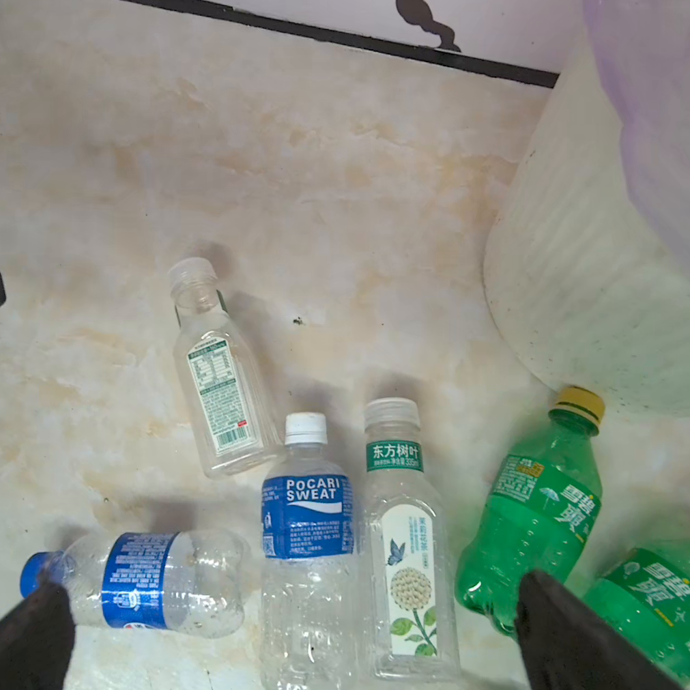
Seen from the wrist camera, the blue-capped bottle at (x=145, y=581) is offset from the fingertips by ninety-one millimetres left.
